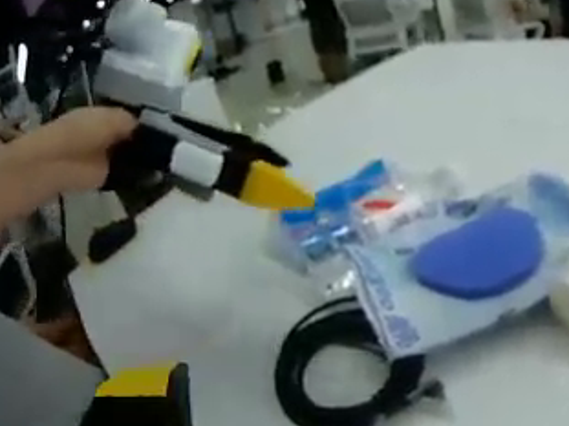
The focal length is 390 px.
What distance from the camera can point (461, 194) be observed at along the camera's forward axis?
0.37 m

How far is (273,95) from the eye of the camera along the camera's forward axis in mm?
4480

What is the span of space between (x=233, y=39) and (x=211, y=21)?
1.479 ft

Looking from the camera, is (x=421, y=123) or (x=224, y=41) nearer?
(x=421, y=123)

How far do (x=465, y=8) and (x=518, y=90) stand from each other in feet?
6.66

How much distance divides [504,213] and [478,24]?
2383mm

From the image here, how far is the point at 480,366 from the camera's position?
0.688 feet

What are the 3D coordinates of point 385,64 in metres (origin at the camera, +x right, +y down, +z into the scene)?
(0.263, -0.414, 0.998)

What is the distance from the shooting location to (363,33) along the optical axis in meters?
2.77

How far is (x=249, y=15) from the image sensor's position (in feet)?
16.20

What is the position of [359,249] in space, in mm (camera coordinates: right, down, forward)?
(57, 28, 293)

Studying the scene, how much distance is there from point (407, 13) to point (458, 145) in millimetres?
2926

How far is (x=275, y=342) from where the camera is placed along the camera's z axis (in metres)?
0.30

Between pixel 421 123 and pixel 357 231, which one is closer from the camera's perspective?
pixel 357 231

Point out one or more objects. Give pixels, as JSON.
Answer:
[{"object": "cable", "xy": [348, 368]}]

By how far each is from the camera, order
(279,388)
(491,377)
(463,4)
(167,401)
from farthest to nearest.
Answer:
(463,4) > (279,388) > (491,377) > (167,401)

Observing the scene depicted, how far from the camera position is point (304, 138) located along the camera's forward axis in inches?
26.70

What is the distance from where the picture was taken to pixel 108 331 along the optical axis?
40.6cm
